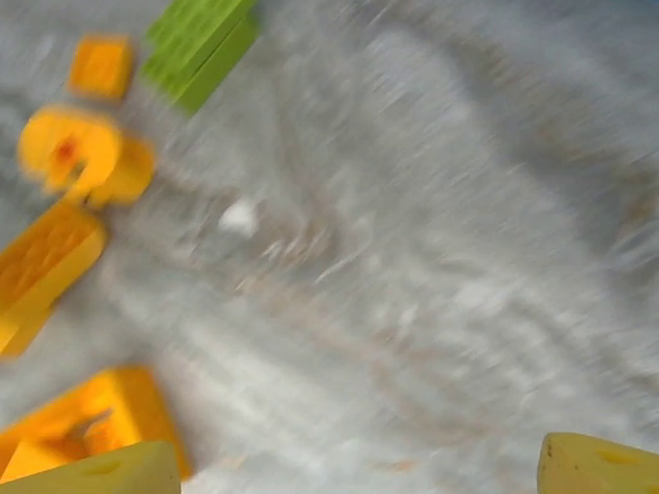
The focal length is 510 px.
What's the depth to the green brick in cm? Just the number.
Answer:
25.9
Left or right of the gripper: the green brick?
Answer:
left
